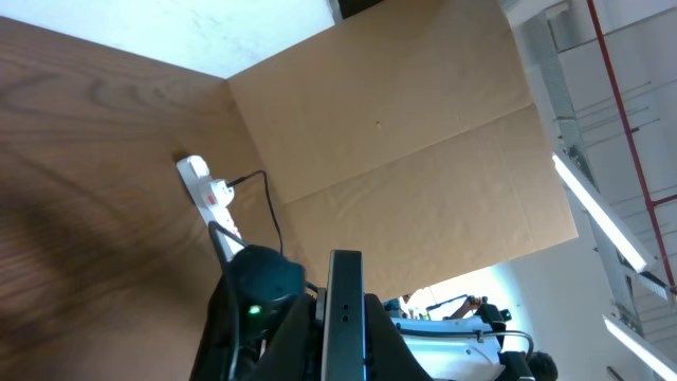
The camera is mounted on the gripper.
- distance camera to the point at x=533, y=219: 38.2 inches
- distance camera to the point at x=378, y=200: 40.3 inches
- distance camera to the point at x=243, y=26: 28.2 inches
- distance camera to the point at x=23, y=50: 16.1 inches
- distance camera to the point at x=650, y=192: 110.3 inches
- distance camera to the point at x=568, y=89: 110.5 inches
